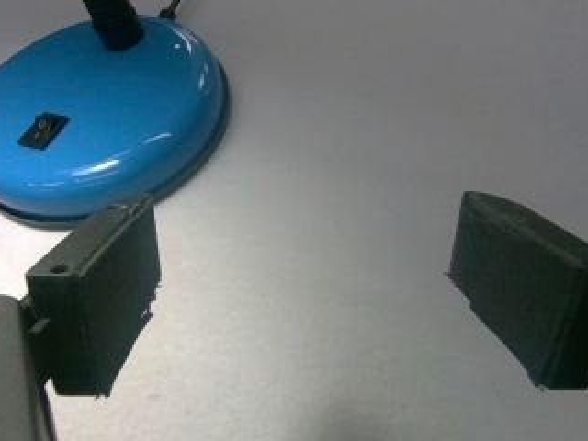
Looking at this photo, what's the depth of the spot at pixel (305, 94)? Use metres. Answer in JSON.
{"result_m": 0.219}
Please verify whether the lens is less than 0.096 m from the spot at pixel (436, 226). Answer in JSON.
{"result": false}
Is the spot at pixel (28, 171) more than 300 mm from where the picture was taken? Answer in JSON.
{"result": false}
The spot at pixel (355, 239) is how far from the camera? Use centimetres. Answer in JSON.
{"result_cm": 16.8}
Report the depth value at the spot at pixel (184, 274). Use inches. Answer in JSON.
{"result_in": 6.5}
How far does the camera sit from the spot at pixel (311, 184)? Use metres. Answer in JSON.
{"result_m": 0.186}
